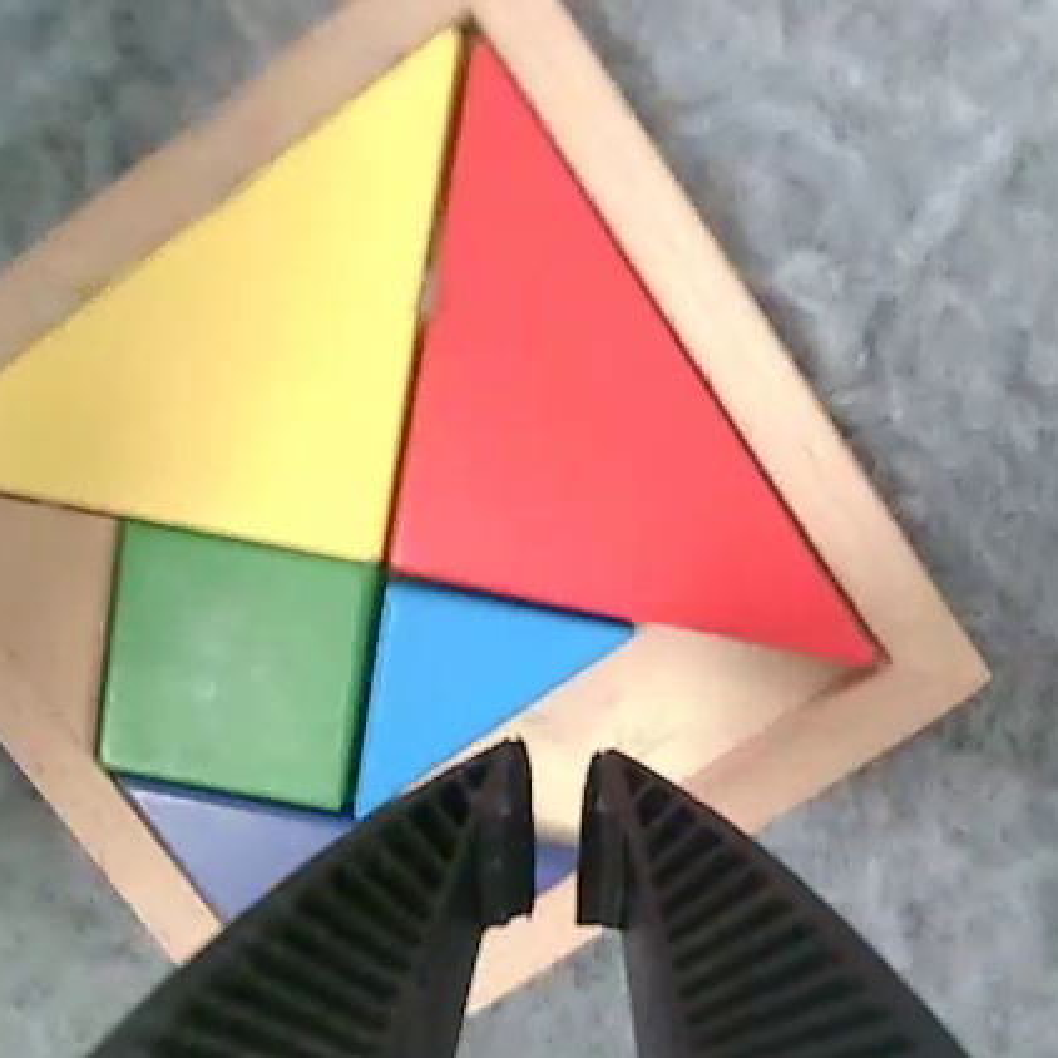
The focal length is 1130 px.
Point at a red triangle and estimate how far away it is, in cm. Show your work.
Pixel: (570, 427)
Endpoints: (389, 533), (681, 348)
Size in pixels = sqrt((681 - 389)^2 + (533 - 348)^2) = 346 px
Actual size: about 4.7 cm
Depth = focal length * actual size / size in pixels = 1130 * 4.7 / 346 = 15.3 cm
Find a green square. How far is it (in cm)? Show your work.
Pixel: (236, 663)
Endpoints: (109, 645), (366, 687)
Size in pixels = sqrt((366 - 109)^2 + (687 - 645)^2) = 260 px
Actual size: about 3.6 cm
Depth = focal length * actual size / size in pixels = 1130 * 3.6 / 260 = 15.6 cm
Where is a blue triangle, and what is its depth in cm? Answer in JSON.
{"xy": [470, 690], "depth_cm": 15.9}
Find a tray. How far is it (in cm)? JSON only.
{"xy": [705, 329], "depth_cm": 15.0}
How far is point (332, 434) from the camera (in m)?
0.152
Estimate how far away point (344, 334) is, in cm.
15.0
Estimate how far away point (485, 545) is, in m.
0.155
